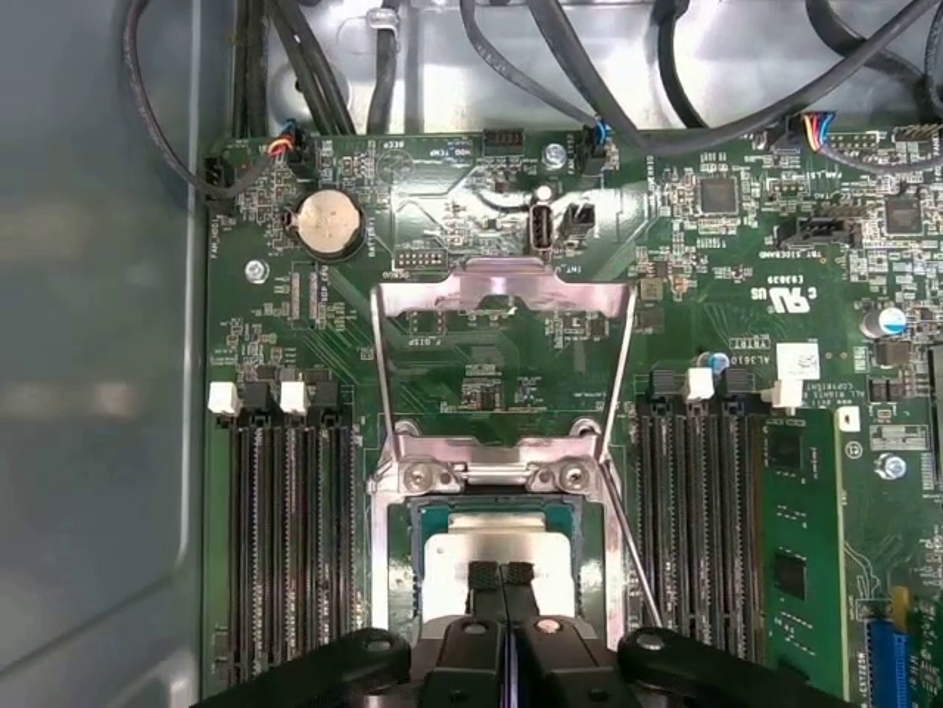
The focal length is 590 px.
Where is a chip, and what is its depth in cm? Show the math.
Pixel: (718, 191)
Edge pixels: (719, 177), (719, 214)
Size in the image = 214 - 177 = 37 px
Actual size ~ 1.2 cm
Depth = focal length * actual size / size in the image = 590 * 1.2 / 37 = 19.1 cm
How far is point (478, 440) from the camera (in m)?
0.179
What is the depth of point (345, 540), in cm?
17.6
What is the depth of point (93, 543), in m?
0.133
